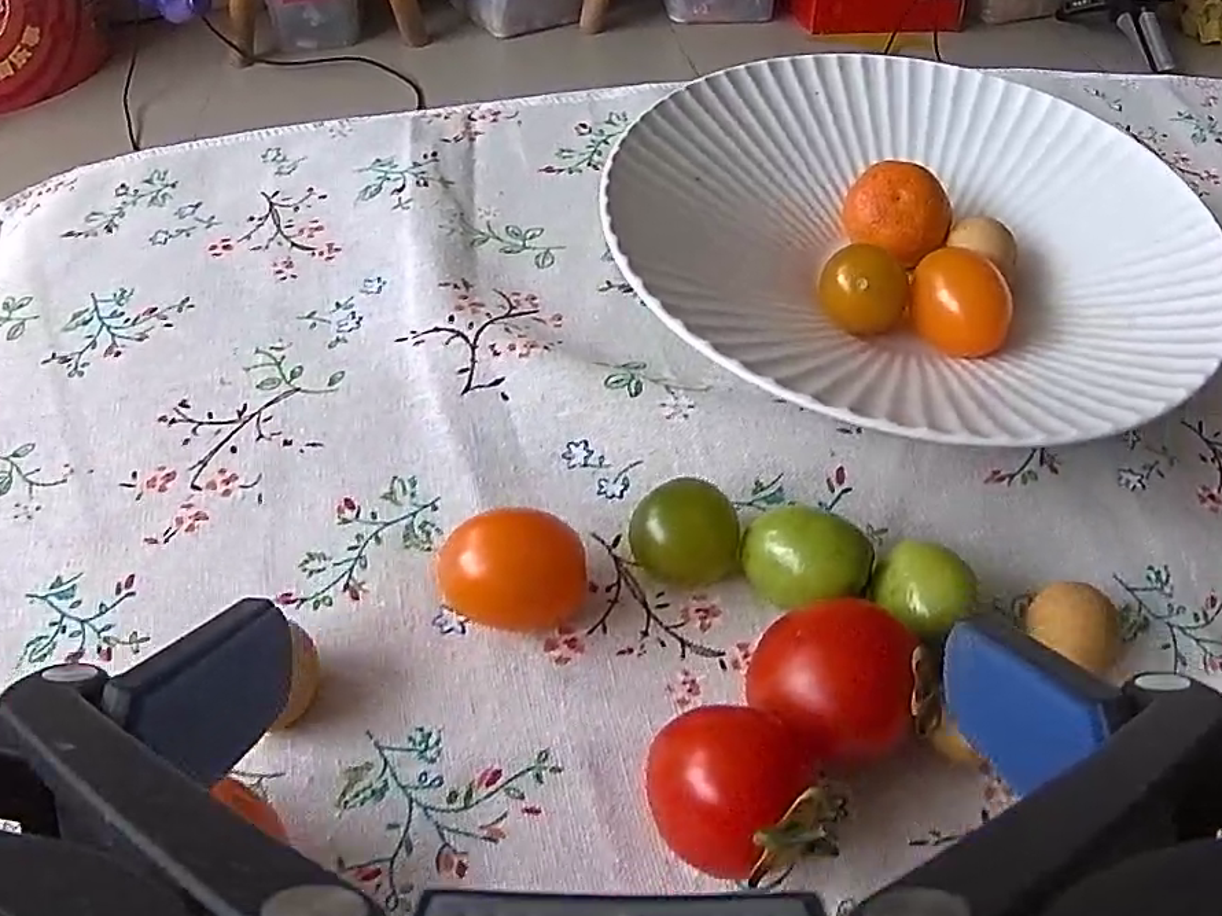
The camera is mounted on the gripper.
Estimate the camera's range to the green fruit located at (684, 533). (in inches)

9.8 in

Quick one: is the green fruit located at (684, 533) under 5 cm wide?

Yes

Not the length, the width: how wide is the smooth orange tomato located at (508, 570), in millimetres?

36 mm

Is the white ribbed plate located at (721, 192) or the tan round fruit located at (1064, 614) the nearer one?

The tan round fruit

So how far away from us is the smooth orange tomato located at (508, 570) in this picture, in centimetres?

23.6 cm

